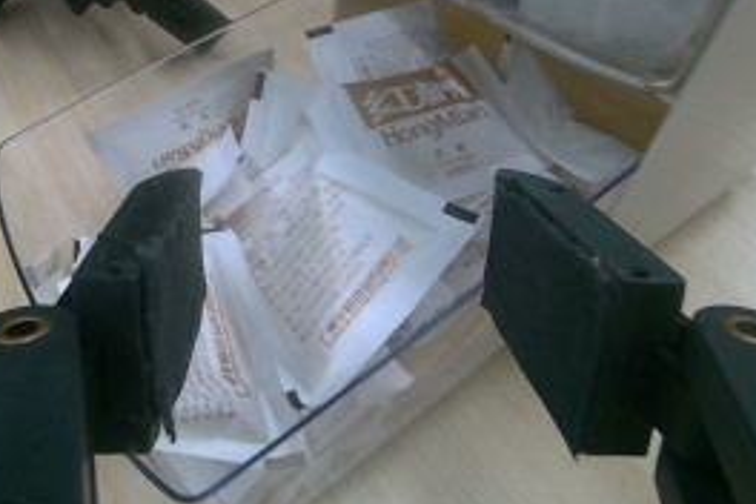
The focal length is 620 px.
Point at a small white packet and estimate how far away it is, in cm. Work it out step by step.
Pixel: (388, 41)
Edges: (315, 62), (439, 28)
Size in pixels = √((439 − 315)² + (62 − 28)²) = 129 px
Real size ≈ 4.6 cm
Distance = focal length × real size ÷ size in pixels = 620 × 4.6 ÷ 129 = 22.1 cm
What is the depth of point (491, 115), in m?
0.20
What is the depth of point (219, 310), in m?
0.16
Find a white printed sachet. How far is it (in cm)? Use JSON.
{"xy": [181, 133], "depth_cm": 21.0}
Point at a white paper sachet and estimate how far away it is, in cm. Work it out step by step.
Pixel: (416, 121)
Edges: (342, 86), (534, 168)
Size in pixels = √((534 − 342)² + (168 − 86)²) = 209 px
Real size ≈ 6.5 cm
Distance = focal length × real size ÷ size in pixels = 620 × 6.5 ÷ 209 = 19.3 cm
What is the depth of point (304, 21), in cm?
21.5
